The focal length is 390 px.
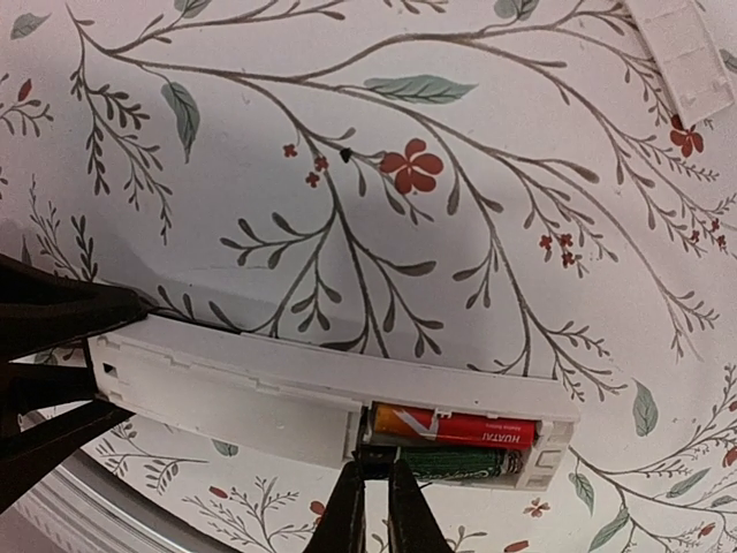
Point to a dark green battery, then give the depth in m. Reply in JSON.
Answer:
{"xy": [484, 464], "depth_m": 0.096}

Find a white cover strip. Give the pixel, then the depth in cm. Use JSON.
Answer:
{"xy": [684, 59], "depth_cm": 8.1}

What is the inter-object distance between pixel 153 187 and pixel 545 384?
0.135 m

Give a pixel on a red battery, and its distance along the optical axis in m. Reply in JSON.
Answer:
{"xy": [460, 425], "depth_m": 0.094}

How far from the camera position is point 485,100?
0.095 meters

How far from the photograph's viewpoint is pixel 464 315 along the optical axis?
0.110 metres

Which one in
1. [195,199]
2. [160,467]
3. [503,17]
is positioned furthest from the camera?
[160,467]

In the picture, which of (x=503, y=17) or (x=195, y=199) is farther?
(x=195, y=199)

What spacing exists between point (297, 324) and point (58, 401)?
0.336 ft

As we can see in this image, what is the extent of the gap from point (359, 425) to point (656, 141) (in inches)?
4.64

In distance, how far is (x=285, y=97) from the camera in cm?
10.1

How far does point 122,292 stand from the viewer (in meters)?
0.113

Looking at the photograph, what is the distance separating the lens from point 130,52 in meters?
0.101

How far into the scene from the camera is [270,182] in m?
0.107

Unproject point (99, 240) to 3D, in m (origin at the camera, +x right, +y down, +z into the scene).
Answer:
(-0.097, -0.012, 0.118)

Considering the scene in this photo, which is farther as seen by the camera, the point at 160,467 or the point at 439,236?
the point at 160,467

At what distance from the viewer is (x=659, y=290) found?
10.1 cm

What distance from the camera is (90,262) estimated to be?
4.76 inches

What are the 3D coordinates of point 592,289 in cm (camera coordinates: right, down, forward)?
(6.5, 0.5, 10.4)
